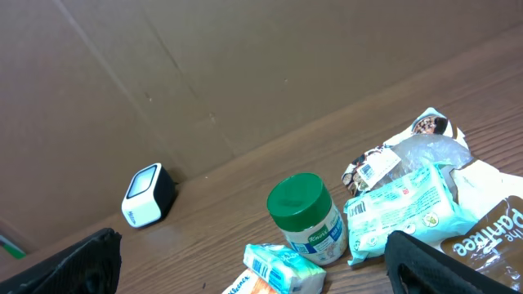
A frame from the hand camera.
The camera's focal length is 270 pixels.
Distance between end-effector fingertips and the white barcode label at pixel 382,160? 277 mm
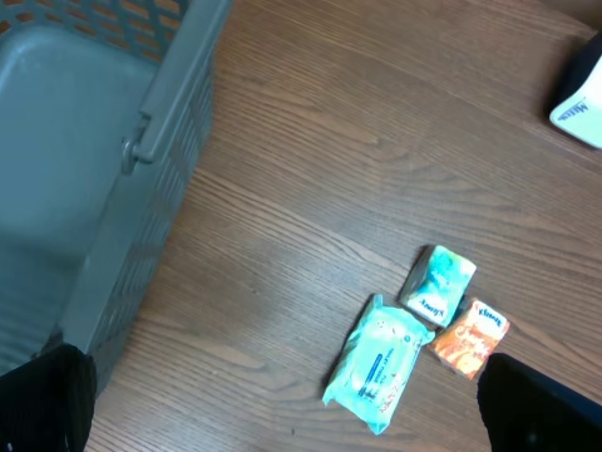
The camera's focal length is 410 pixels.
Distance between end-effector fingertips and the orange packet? 389 mm
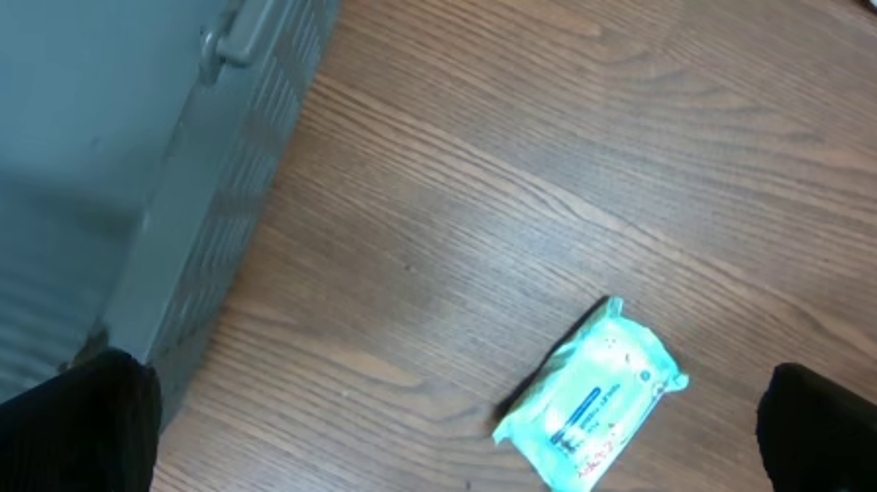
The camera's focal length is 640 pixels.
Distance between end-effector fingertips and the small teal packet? 359 mm
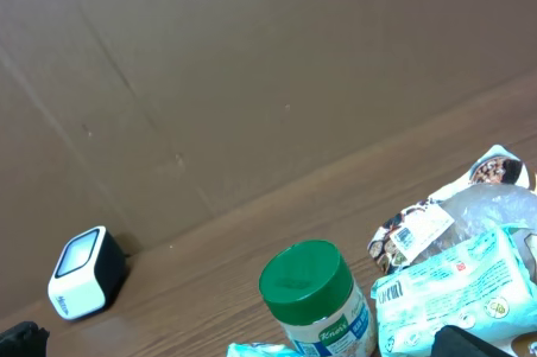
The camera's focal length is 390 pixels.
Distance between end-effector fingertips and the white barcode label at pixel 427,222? 277 mm
